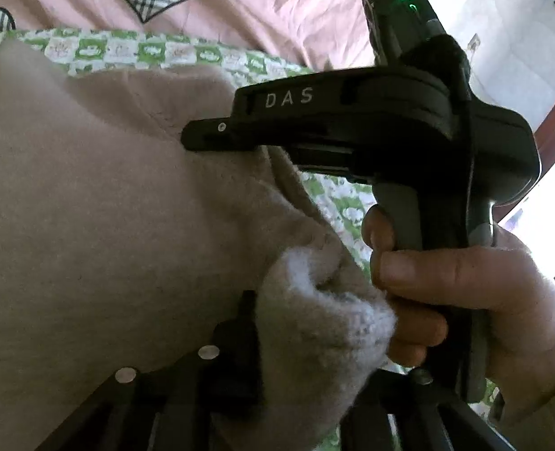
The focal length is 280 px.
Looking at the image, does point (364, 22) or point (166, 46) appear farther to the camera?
point (364, 22)

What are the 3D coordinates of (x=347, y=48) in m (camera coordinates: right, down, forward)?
(0.148, -0.373, 0.483)

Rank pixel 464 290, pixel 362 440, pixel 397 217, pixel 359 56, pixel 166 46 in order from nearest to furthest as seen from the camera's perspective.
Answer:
pixel 362 440 → pixel 464 290 → pixel 397 217 → pixel 166 46 → pixel 359 56

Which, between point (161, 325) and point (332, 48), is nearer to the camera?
point (161, 325)

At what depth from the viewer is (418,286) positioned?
9.4 cm

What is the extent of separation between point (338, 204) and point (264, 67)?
0.897 ft

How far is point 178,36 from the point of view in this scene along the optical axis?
315 millimetres

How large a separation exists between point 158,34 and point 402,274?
413 millimetres

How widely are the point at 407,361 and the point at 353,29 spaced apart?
59.7 centimetres

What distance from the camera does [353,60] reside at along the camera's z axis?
51.0 centimetres

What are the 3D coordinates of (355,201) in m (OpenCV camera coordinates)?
(0.077, -0.024, 0.267)

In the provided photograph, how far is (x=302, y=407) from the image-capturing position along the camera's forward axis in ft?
0.20

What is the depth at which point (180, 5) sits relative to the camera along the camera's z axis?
287 millimetres

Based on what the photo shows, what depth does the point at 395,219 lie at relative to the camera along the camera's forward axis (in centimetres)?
11.1

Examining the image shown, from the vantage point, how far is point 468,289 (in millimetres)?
84

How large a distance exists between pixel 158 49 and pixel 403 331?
0.39 m

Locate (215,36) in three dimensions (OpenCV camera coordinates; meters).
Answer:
(-0.096, -0.299, 0.354)

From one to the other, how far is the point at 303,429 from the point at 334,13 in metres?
0.60

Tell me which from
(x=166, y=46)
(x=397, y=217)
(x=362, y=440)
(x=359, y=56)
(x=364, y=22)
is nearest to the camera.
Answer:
(x=362, y=440)

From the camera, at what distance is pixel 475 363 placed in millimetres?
88

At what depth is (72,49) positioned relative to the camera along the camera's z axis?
0.688ft

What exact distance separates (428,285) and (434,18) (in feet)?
0.37

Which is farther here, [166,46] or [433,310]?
[166,46]
